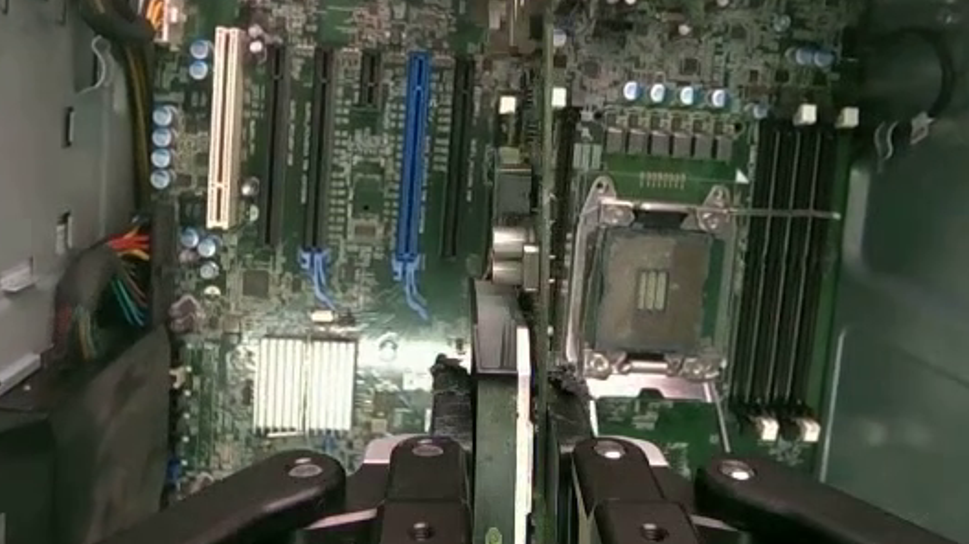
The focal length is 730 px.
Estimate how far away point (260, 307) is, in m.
0.33
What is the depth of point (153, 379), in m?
0.29
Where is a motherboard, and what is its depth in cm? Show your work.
Location: (364, 158)
Edges: (174, 216), (843, 186)
Span in pixels = √((843 − 174)² + (216 − 186)²) = 670 px
Real span ≈ 30.9 cm
Depth = focal length × real span / span in pixels = 730 × 30.9 / 670 = 33.7 cm
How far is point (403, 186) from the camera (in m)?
0.32
